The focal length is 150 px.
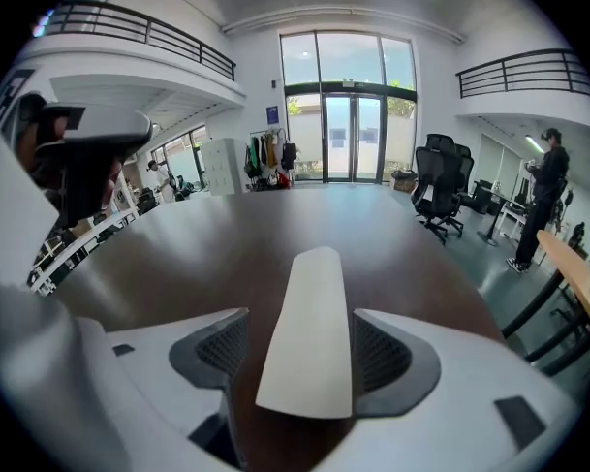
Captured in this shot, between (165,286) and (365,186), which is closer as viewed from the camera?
(165,286)

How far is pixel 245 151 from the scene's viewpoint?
12.577 ft

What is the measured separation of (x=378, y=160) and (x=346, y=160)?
3.201 feet

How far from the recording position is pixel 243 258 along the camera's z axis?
1.524ft

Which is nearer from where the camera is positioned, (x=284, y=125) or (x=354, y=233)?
(x=354, y=233)

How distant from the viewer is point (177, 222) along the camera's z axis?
0.78 metres

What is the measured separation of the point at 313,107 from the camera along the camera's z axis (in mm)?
3229

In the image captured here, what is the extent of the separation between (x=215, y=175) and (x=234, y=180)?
2.010 feet

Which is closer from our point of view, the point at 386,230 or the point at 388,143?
the point at 386,230

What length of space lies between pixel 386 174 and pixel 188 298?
16.929 feet

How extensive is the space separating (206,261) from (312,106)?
4.63 m

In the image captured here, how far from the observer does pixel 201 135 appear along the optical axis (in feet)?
12.61

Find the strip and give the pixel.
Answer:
(314,278)

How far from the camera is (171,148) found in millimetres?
4181

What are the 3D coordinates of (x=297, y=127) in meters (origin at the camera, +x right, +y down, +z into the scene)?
(0.075, -3.083, 3.598)

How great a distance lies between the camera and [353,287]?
0.33 m

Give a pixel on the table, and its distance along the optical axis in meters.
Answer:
(276,230), 0.593 meters

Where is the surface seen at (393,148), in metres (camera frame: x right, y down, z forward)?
(2.883, -2.573, 3.423)

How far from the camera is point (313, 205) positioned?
76.9cm
